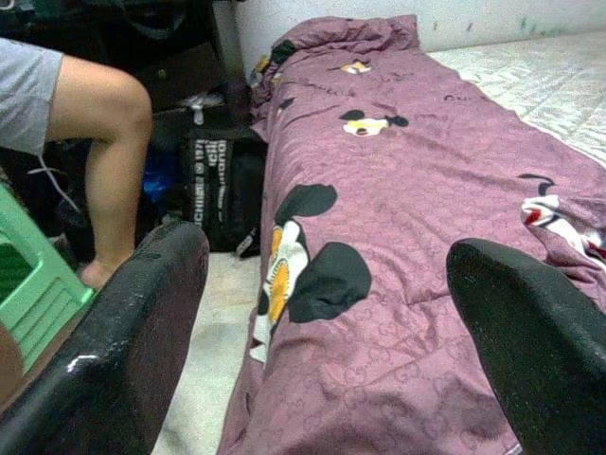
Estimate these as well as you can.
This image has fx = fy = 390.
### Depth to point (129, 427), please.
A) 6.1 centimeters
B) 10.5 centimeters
A)

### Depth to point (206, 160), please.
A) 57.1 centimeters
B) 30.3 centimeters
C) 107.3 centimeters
C)

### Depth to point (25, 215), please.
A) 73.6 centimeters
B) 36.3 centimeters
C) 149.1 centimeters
A)

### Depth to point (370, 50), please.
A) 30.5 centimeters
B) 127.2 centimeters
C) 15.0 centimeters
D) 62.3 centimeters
B)

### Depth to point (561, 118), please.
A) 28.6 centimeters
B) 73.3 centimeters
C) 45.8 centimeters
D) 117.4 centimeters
B)

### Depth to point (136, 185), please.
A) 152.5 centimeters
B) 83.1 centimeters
B)

